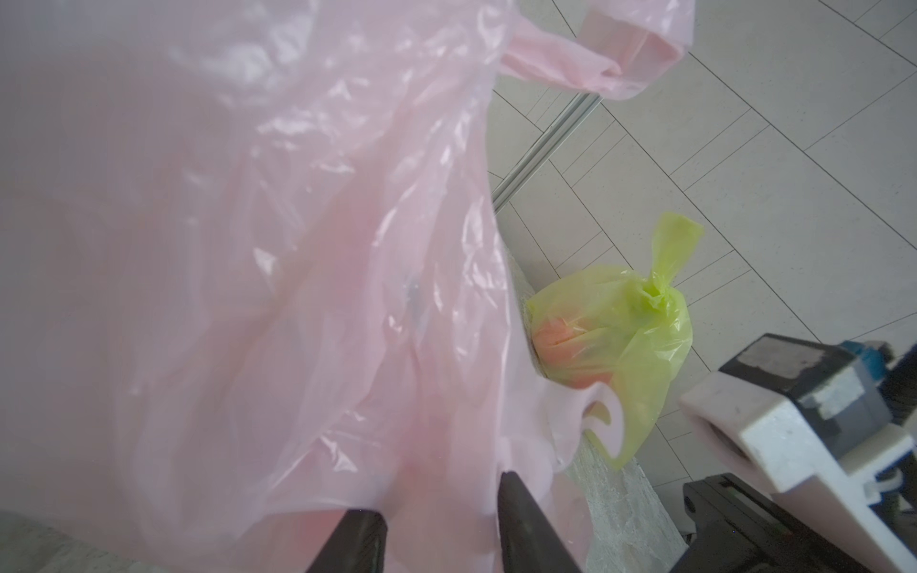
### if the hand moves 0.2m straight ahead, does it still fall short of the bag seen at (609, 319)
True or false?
true

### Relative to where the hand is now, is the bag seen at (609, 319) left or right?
right

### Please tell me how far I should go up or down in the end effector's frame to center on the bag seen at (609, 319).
0.146m down

